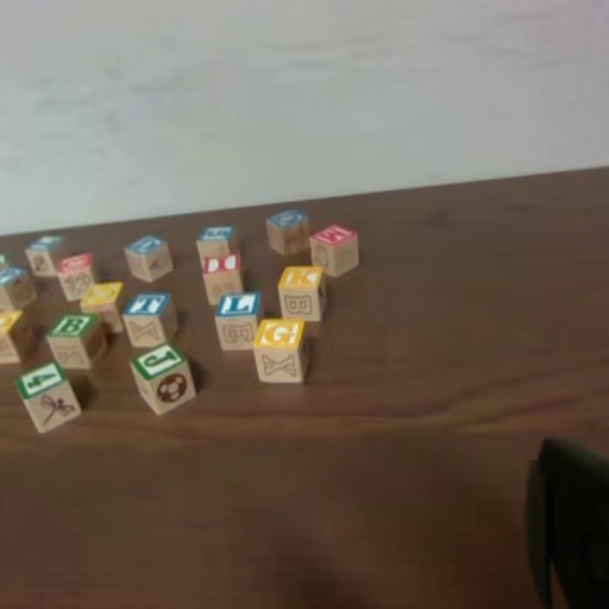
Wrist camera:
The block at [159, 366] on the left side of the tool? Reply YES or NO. YES.
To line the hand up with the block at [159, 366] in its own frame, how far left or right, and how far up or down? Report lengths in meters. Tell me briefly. Move 0.051 m left and 0.110 m down.
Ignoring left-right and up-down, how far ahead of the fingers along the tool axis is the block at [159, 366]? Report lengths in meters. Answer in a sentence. The block at [159, 366] lies ahead of the gripper tips, along the gripper axis, by 0.227 m.
